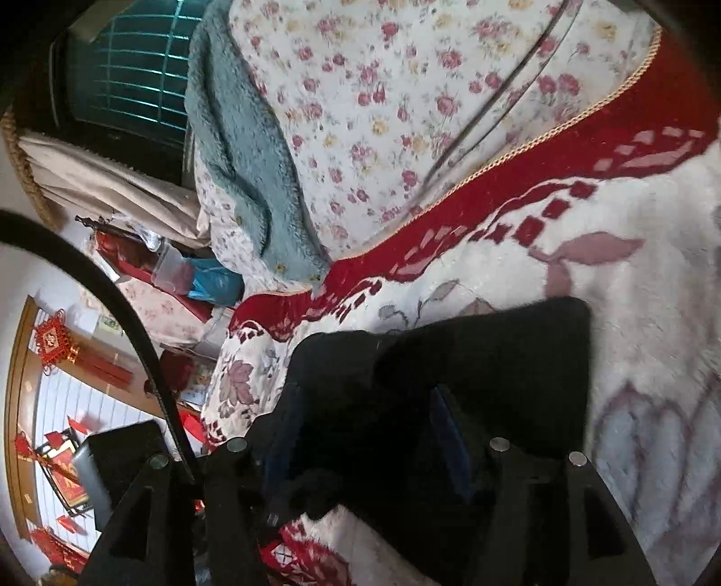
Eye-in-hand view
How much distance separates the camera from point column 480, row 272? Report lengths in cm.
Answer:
About 19.6 cm.
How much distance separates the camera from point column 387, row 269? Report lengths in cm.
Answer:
About 36.6 cm.
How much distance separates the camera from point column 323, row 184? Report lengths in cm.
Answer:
About 43.6 cm.
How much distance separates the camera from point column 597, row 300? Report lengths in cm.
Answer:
About 10.7 cm.
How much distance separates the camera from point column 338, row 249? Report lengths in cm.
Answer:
About 52.9 cm.
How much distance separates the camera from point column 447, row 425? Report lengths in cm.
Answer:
About 8.9 cm.
